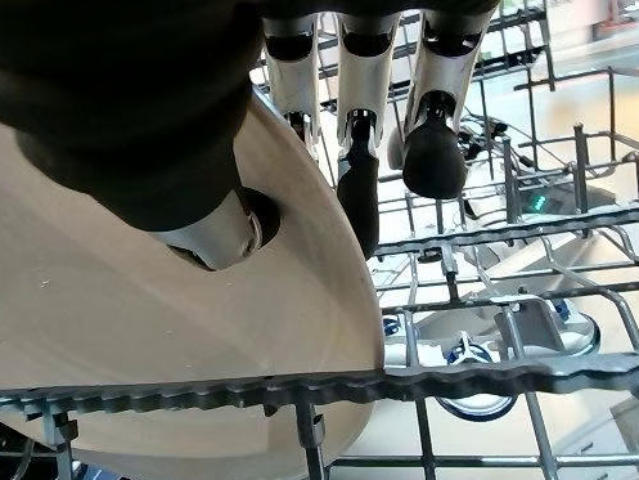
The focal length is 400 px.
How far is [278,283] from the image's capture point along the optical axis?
0.160 metres

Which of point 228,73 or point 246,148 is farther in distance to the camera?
point 246,148

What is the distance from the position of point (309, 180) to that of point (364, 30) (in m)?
0.059

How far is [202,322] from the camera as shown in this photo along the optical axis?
18.1 centimetres

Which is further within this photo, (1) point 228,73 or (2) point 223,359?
(2) point 223,359

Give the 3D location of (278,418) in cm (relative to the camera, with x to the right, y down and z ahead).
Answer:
(-2.0, 8.6, 19.5)

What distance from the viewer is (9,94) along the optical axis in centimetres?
5.3

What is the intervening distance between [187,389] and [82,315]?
10.1cm

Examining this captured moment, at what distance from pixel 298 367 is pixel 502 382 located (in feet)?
0.314

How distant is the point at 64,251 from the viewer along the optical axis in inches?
6.19

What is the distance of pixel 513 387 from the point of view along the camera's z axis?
0.092 metres

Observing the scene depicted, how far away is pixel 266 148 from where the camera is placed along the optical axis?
11.4 centimetres

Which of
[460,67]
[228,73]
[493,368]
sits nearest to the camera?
[228,73]

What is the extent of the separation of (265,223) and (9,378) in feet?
0.496

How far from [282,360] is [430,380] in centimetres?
9.2

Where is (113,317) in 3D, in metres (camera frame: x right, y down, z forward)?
(-0.088, 0.033, 0.170)

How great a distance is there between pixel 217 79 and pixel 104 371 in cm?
16.5

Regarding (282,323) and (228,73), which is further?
(282,323)

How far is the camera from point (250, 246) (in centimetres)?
11.2

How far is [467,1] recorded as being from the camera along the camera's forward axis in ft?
0.305

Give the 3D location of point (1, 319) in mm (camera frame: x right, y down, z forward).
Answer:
(-138, 35, 170)

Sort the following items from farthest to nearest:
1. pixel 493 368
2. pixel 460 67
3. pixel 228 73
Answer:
1. pixel 460 67
2. pixel 493 368
3. pixel 228 73

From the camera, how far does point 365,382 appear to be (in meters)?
0.094
